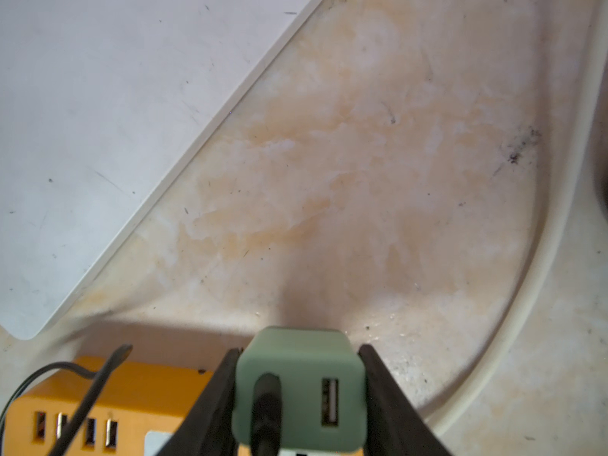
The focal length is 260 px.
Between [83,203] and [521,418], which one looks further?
[521,418]

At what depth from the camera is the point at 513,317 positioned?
0.436 ft

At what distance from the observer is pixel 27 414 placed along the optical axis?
0.353ft

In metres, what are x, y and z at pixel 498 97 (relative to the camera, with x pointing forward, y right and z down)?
(0.133, 0.099, -0.062)

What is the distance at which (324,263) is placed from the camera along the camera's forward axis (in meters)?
0.136

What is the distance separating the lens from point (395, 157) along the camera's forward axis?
0.134m

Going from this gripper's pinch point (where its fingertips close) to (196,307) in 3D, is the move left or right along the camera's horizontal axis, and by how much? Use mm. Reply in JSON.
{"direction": "left", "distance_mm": 56}

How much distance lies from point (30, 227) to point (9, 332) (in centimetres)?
5.0

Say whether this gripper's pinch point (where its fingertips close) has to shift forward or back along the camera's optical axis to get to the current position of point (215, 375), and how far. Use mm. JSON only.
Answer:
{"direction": "back", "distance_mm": 20}

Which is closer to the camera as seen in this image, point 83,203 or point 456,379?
point 83,203

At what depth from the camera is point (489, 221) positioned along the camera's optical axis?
13.5 centimetres

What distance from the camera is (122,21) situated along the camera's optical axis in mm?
114

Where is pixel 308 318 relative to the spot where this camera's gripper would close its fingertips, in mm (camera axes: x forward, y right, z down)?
(41, 5, -5)

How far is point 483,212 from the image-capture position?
135 mm

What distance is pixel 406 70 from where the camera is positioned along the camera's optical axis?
0.132m

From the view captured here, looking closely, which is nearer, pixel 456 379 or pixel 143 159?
pixel 143 159

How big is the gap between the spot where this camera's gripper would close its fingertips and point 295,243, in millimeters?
58

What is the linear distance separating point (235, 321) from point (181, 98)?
0.107 m

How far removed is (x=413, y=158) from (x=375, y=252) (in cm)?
5.0

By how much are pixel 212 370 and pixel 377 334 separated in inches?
3.56

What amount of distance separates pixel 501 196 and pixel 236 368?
0.146 meters

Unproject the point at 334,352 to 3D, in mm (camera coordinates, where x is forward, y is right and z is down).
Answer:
(82, 9, 37)

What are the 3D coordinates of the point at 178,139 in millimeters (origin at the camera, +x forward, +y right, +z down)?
(117, -59, -39)

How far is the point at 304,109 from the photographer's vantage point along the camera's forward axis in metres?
0.132

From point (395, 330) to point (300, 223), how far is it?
73 millimetres
